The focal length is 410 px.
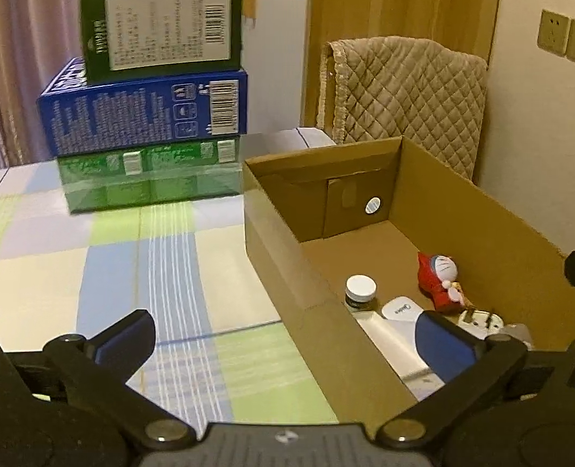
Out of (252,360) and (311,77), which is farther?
(311,77)

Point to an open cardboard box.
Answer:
(273, 251)

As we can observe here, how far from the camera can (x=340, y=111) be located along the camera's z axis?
736 millimetres

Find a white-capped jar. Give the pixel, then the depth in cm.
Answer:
[360,290], 40.5 cm

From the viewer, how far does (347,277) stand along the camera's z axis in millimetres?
470

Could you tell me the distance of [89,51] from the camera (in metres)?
0.41

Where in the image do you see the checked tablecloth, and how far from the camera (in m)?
(51,272), 0.443 m

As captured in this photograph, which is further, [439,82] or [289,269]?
[439,82]

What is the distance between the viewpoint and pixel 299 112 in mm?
807

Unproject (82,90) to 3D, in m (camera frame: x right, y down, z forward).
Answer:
(-0.256, -0.175, 0.438)

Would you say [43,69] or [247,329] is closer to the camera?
[247,329]

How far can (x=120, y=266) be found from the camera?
0.46 meters

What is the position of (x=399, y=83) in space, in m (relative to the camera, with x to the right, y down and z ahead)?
(0.225, -0.298, 0.752)

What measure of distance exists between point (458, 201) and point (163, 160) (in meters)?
0.38

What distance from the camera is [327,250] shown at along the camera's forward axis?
503 mm

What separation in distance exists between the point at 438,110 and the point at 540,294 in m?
0.58

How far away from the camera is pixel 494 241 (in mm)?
380

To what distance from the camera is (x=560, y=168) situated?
2.448 feet

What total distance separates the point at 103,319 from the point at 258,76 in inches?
32.30

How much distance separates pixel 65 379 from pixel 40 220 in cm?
55.1
